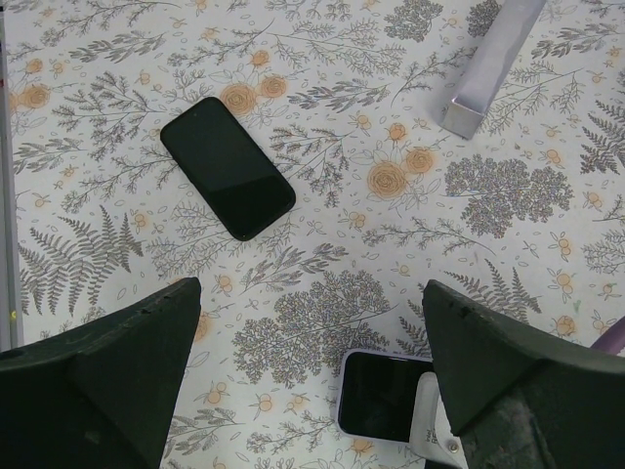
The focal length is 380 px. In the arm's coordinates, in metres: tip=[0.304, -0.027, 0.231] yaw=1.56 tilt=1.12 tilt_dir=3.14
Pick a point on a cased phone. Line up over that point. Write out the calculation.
Cased phone: pixel (380, 396)
Where the gripper would land: (312, 315)
Gap right in the picture ≈ 0.062 m
Gap up in the picture ≈ -0.069 m
Picture right, in the arm's axes = (cos(yaw), sin(yaw)) = (cos(1.56), sin(1.56)) = (0.011, 1.000)
Picture up, in the arm's axes = (-sin(yaw), cos(yaw)) = (-1.000, 0.011)
Move = gap right · picture right + gap up · picture up = 0.062 · (0.011, 1.000) + (-0.069) · (-1.000, 0.011) = (0.070, 0.061) m
Target = tip + move = (0.304, -0.027) + (0.070, 0.061) = (0.374, 0.034) m
Length of the move = √(0.070² + 0.061²) = 0.093 m
Lined up to begin with (within 0.02 m)? 0.093 ≥ 0.02, so no
